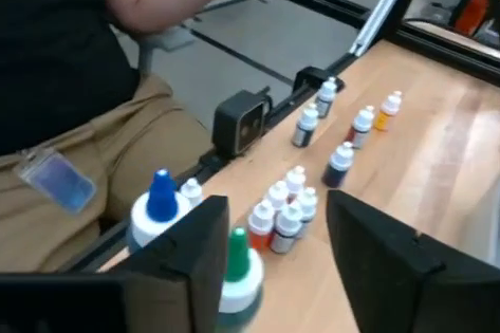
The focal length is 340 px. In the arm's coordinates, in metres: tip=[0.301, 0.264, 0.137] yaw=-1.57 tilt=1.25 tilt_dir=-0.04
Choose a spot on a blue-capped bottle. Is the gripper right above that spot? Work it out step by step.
Blue-capped bottle: pixel (161, 207)
Going straight down, the gripper lands at: (256, 281)
Offset right in the picture ≈ -0.043 m
Offset up in the picture ≈ 0.025 m
Picture right, in the arm's axes = (cos(yaw), sin(yaw)) = (cos(-1.57), sin(-1.57)) = (0.001, -1.000)
Picture up, in the arm's axes = (-sin(yaw), cos(yaw)) = (1.000, 0.001)
Move = offset right × picture right + offset up × picture up = -0.043 × (0.001, -1.000) + 0.025 × (1.000, 0.001) = (0.025, 0.043) m
New position = tip + move = (0.301, 0.264) + (0.025, 0.043) = (0.326, 0.307) m
Length of the move = √(0.025² + 0.043²) = 0.050 m
Lined up (within 0.02 m)? 0.050 ≥ 0.02, so no
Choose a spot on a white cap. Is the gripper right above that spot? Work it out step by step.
White cap: pixel (297, 173)
Going straight down, the gripper lands at: (256, 281)
Offset right in the picture ≈ 0.041 m
Offset up in the picture ≈ 0.116 m
Picture right, in the arm's axes = (cos(yaw), sin(yaw)) = (cos(-1.57), sin(-1.57)) = (0.001, -1.000)
Picture up, in the arm's axes = (-sin(yaw), cos(yaw)) = (1.000, 0.001)
Move = offset right × picture right + offset up × picture up = 0.041 × (0.001, -1.000) + 0.116 × (1.000, 0.001) = (0.116, -0.041) m
New position = tip + move = (0.301, 0.264) + (0.116, -0.041) = (0.417, 0.223) m
Length of the move = √(0.116² + (-0.041)²) = 0.123 m
Lined up (within 0.02 m)? 0.123 ≥ 0.02, so no
